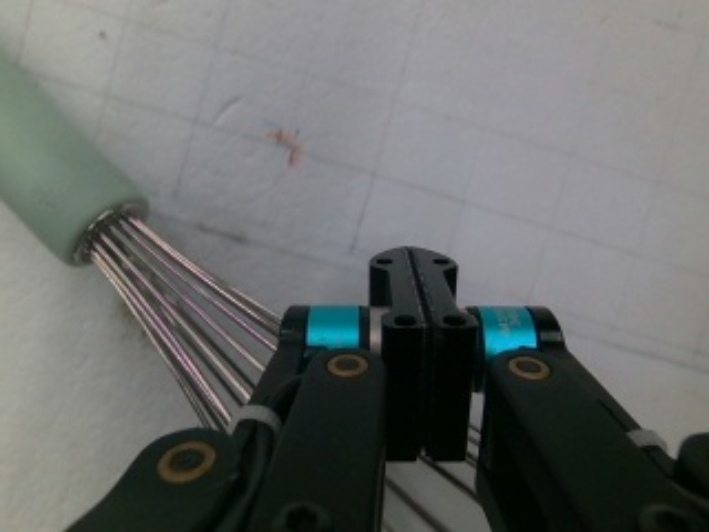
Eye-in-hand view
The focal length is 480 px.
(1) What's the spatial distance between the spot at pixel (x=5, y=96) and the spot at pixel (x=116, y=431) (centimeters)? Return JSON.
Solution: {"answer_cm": 8.7}
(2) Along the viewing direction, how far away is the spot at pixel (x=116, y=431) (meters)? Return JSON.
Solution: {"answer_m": 0.127}
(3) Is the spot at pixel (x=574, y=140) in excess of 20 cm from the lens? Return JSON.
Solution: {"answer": false}
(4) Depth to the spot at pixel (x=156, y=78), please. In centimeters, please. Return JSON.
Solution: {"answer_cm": 12.3}
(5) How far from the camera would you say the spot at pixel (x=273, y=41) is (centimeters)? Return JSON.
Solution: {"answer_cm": 12.2}
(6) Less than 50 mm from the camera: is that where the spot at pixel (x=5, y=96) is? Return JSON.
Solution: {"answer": false}
